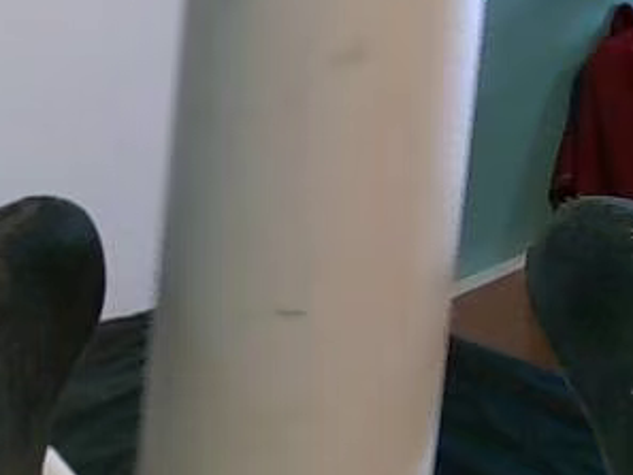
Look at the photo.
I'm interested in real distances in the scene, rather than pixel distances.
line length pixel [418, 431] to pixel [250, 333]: 2.1 cm.
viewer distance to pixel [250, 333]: 8.3 cm.
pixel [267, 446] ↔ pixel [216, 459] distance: 0.5 cm.
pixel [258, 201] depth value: 8.3 cm.
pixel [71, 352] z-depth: 9.5 cm.
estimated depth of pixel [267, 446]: 8.4 cm.
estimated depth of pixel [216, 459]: 8.6 cm.
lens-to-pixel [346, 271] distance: 8.4 cm.
